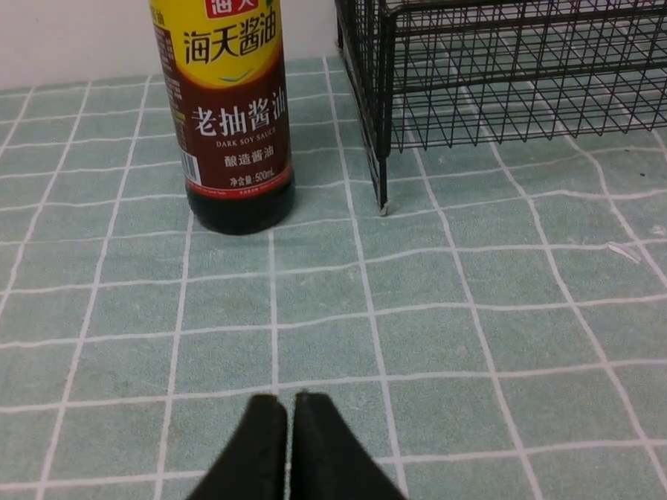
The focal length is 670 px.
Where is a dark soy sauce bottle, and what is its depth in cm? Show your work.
Pixel: (234, 111)
Opposite edges: (171, 114), (288, 105)
Apparent span = √((288 − 171)² + (114 − 105)²) = 117 px
True span ≈ 5.9 cm
Distance = focal length × true span ÷ apparent span = 670 × 5.9 ÷ 117 = 33.8 cm
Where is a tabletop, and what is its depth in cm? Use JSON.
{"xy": [19, 312], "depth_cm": 33.4}
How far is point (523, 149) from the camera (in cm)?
41.9
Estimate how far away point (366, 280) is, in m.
0.335
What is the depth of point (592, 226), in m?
0.355
